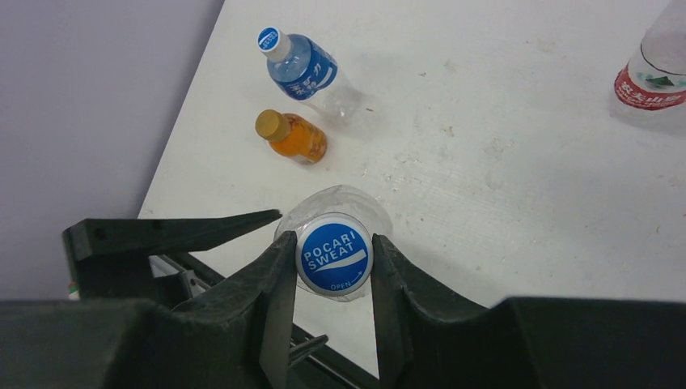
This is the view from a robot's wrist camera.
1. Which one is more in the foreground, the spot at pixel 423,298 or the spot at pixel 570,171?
The spot at pixel 423,298.
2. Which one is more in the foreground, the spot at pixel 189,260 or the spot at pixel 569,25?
The spot at pixel 569,25.
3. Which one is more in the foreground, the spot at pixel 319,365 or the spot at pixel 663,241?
The spot at pixel 663,241.
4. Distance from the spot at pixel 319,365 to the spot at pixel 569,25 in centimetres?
57.4 centimetres.
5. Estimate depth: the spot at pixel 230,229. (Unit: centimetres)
24.1 centimetres.
